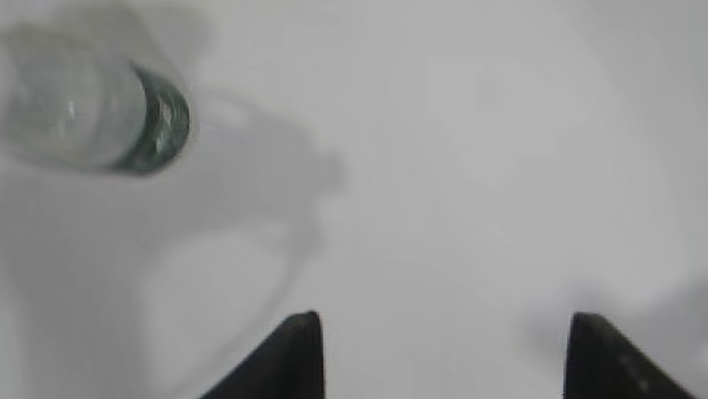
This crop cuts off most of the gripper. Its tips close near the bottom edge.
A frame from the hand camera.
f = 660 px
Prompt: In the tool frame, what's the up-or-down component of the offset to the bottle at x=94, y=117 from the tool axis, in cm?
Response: Up by 0.5 centimeters.

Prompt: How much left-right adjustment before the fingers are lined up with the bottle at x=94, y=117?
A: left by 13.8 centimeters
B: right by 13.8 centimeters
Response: A: left by 13.8 centimeters

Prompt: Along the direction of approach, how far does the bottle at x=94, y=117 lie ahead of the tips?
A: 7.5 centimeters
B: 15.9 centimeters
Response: B: 15.9 centimeters

